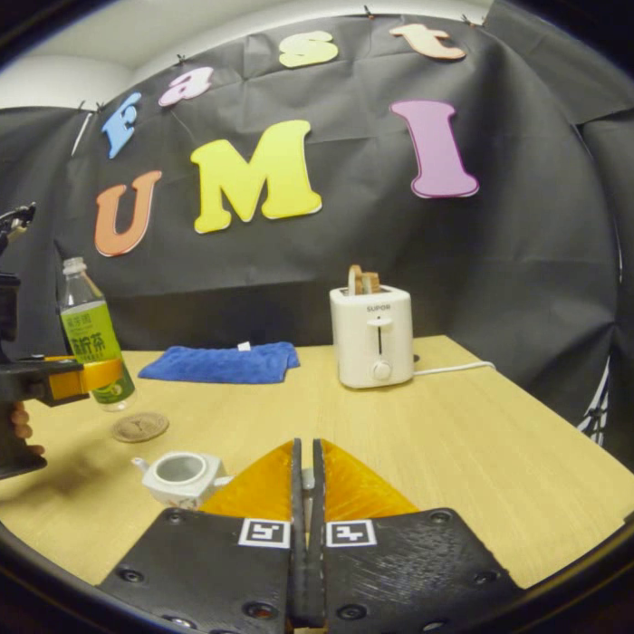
Is it correct to say that the white toaster at (x=370, y=315) sits nearer to the camera than the bottle at (x=85, y=315)?
Answer: no
Which direction of camera yaw, left or right, would bring the bottle at (x=85, y=315) closer to the middle of the image?
Answer: left
Is a rightward move in the image the correct choice for getting from the white toaster at (x=370, y=315) to the bottle at (x=85, y=315)?
Answer: no
